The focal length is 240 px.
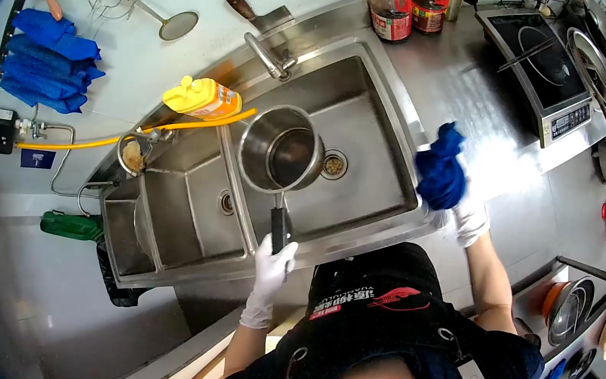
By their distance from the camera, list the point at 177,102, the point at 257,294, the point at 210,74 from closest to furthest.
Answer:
1. the point at 257,294
2. the point at 177,102
3. the point at 210,74

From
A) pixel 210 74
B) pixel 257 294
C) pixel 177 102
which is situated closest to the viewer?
pixel 257 294

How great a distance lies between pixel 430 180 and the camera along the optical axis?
38.0 centimetres

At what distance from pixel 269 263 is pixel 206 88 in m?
0.435

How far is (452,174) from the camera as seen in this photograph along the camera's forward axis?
0.337m

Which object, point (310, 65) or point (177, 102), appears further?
point (310, 65)

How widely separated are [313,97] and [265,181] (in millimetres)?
422

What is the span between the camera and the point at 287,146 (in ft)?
1.873

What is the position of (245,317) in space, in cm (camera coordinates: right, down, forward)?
(-10.9, 24.0, 38.8)

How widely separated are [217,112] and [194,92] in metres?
0.113

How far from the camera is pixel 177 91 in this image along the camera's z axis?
0.470 metres

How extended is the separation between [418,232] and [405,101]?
1.092 ft

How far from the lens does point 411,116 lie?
0.530 m

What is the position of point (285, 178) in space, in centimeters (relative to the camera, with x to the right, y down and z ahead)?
(-4.3, -2.7, 57.0)

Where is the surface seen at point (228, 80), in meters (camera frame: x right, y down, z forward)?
(-0.235, -0.341, 0.660)

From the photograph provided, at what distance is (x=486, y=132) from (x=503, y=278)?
0.396 m

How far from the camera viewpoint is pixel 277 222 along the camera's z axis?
46.2 centimetres

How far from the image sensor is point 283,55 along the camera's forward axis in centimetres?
58.5

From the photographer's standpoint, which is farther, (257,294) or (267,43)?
(267,43)

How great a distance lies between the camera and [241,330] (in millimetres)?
371

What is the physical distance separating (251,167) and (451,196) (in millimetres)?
450

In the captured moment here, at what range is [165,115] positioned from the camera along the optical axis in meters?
0.737
